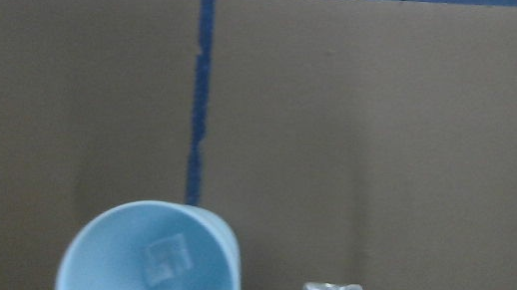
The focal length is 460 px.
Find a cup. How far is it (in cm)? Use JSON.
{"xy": [147, 283], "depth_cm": 25.9}
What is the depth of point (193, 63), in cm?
29.2
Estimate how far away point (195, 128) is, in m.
0.286
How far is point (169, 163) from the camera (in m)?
0.283
